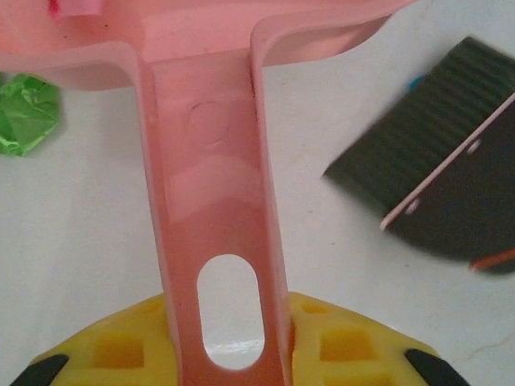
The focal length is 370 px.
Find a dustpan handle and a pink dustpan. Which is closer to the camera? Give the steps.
Dustpan handle: pixel (202, 108), depth ≈ 8.0 cm
Pink dustpan: pixel (191, 24), depth ≈ 11.0 cm
Depths: 8.0 < 11.0
Answer: dustpan handle
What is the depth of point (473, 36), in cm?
28.7
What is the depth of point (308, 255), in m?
0.255
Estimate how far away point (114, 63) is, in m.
0.073
